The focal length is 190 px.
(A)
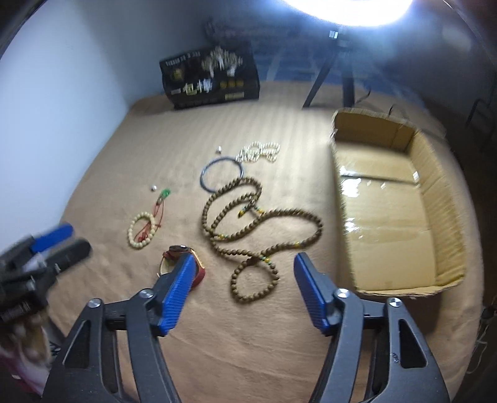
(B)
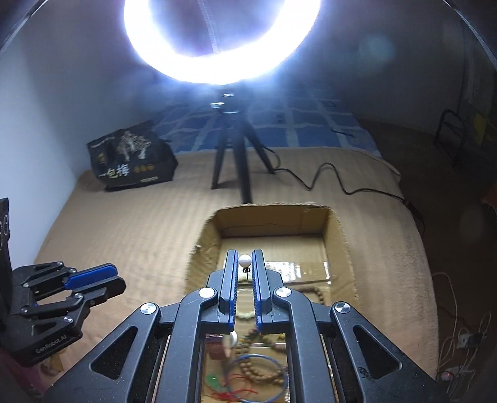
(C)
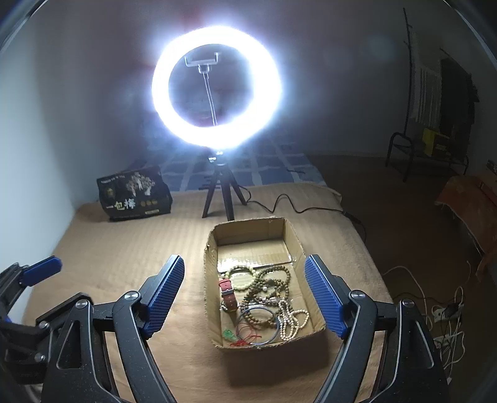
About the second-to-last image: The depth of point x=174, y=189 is 40.5 centimetres.
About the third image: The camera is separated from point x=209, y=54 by 27.0 centimetres.
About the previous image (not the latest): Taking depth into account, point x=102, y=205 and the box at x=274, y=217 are 45.1 centimetres apart.
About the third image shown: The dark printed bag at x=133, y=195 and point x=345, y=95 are 177.9 centimetres apart.
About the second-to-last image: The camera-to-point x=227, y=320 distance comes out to 6.6 centimetres.
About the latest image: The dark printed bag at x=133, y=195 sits 51.3 centimetres from the camera.
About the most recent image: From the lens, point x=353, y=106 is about 138.1 centimetres away.
